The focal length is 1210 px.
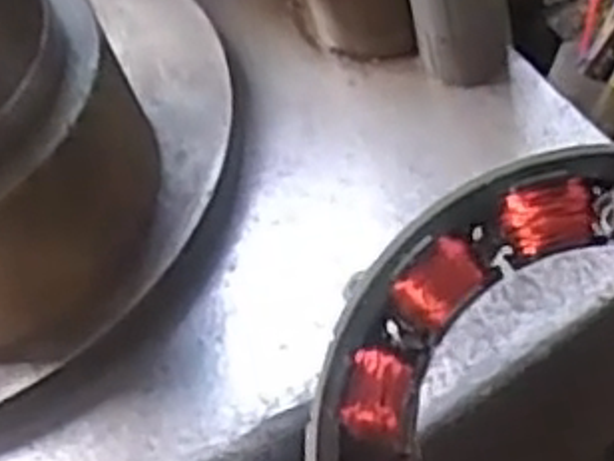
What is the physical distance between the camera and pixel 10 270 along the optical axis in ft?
1.422

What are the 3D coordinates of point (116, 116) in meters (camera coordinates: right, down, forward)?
(-0.069, -0.042, 0.463)

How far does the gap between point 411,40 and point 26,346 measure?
0.203 m

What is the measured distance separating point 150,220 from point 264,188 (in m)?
0.050

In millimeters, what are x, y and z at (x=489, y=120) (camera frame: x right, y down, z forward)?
(77, -47, 508)

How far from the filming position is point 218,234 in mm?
499

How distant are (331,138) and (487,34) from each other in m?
0.079

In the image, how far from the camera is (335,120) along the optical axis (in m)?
0.525

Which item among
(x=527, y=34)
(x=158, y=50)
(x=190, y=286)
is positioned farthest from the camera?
(x=527, y=34)

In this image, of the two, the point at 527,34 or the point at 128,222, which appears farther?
the point at 527,34

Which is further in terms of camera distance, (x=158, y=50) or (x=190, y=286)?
(x=158, y=50)

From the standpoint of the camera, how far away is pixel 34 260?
1.443 ft

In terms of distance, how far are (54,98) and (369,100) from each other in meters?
0.146

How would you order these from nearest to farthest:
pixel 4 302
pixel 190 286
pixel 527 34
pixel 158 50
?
1. pixel 4 302
2. pixel 190 286
3. pixel 158 50
4. pixel 527 34

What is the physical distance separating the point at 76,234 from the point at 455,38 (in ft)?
0.560

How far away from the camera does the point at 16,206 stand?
43.0 centimetres

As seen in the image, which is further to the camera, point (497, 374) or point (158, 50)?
point (158, 50)

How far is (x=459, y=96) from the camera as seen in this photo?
0.519 metres

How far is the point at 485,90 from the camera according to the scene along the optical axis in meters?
0.518

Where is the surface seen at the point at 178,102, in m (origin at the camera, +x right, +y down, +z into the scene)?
(-0.053, -0.053, 0.521)

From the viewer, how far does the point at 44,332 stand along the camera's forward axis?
17.75 inches

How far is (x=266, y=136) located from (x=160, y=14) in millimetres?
79

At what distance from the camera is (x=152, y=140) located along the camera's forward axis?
19.84 inches
